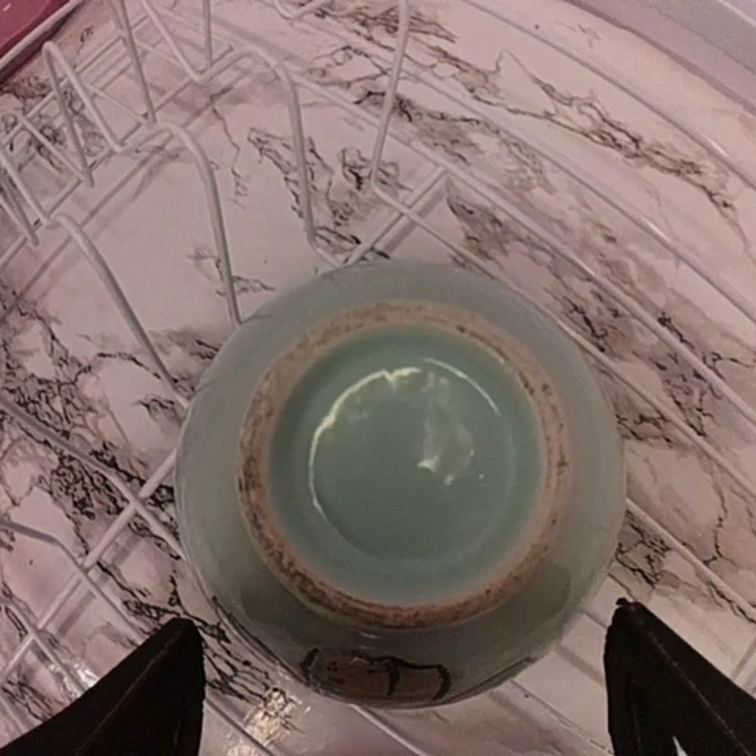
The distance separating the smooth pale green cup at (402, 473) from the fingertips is 3.8 cm.
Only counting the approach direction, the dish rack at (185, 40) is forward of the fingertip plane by 20.8 cm.
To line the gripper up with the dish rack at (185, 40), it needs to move 10.4 cm to the left.
